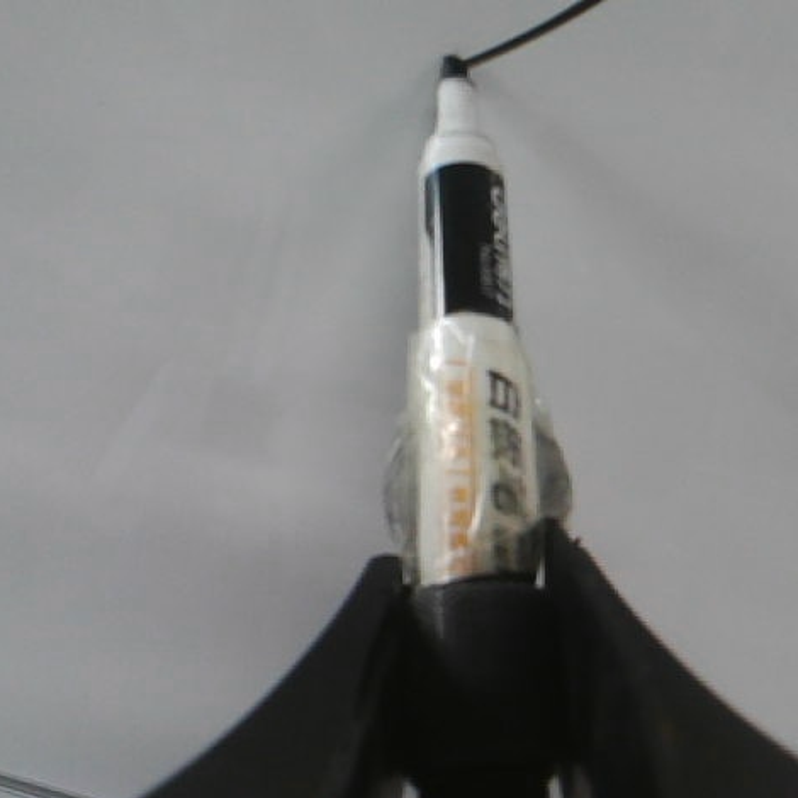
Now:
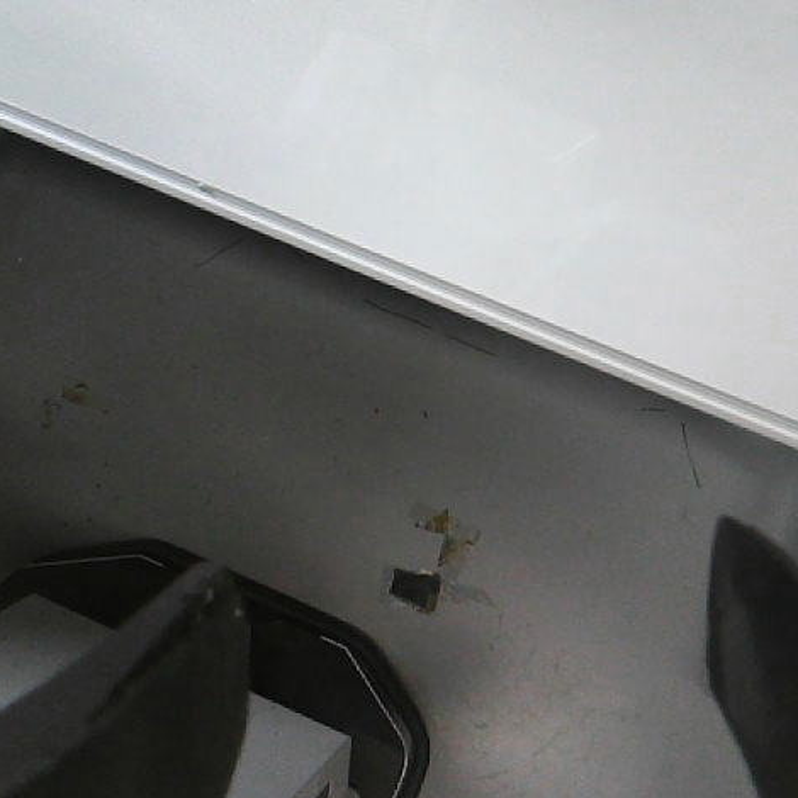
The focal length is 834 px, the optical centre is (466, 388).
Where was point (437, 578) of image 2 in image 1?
out of view
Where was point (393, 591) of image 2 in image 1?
out of view
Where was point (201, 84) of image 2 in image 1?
out of view
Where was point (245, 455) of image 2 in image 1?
out of view
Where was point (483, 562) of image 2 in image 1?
out of view
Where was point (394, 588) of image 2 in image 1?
out of view
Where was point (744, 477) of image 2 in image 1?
out of view
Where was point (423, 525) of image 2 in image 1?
out of view
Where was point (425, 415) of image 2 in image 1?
out of view
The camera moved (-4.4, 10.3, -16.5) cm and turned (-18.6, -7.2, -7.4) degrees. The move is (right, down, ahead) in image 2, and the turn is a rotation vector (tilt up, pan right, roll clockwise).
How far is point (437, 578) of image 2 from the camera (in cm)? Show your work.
In image 1: out of view, so can't triangulate
Depth by eye ≈ 109.0 cm
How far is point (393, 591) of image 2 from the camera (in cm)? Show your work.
In image 1: out of view, so can't triangulate
Depth by eye ≈ 108.4 cm
